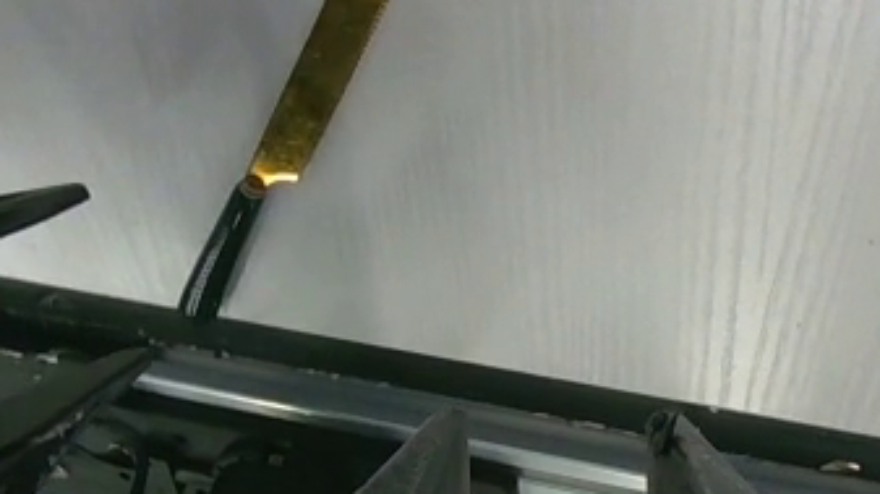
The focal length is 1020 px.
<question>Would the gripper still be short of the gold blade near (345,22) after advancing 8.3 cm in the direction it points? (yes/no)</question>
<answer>Yes.</answer>
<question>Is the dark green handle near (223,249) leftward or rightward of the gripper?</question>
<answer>Left.</answer>
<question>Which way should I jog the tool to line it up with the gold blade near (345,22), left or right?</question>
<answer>Left.</answer>
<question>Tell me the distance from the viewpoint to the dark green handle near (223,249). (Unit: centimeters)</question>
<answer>35.2 cm.</answer>
